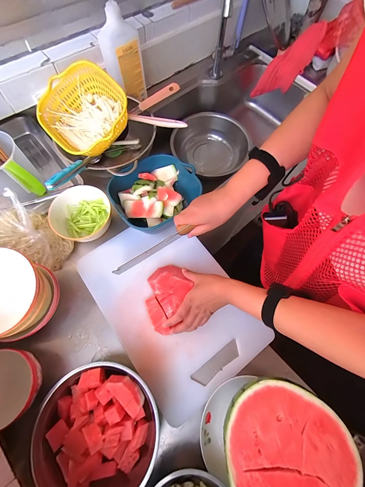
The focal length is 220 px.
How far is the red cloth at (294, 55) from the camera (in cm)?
86.6
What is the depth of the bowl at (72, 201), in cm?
55.0
